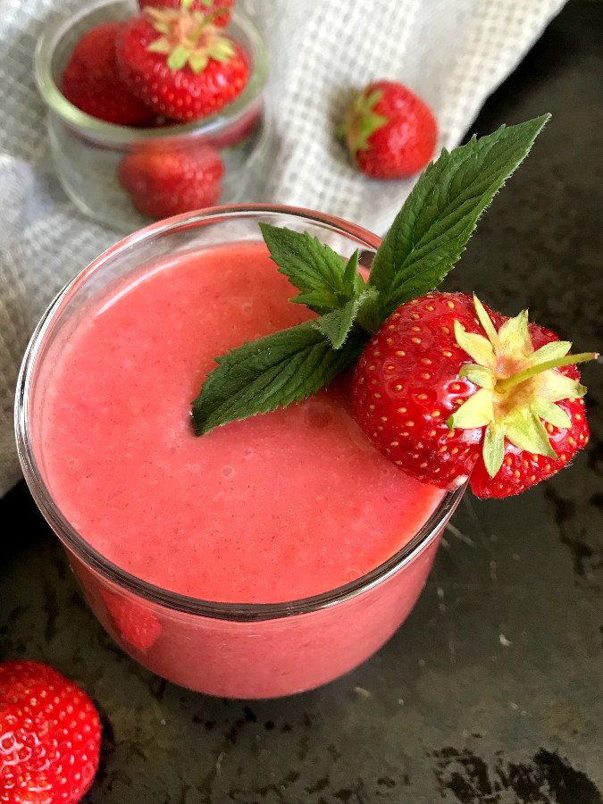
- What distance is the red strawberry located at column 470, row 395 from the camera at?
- Roughly 8.7 inches from the viewpoint.
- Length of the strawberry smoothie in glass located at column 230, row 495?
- around 3.5 inches
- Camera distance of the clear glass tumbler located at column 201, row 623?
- The depth is 9.2 inches.
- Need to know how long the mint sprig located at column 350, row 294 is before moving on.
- Roughly 3.3 inches.
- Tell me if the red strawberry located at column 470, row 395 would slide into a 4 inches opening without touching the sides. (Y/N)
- Y.
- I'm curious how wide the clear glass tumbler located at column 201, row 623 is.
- Looks like 2.9 inches.
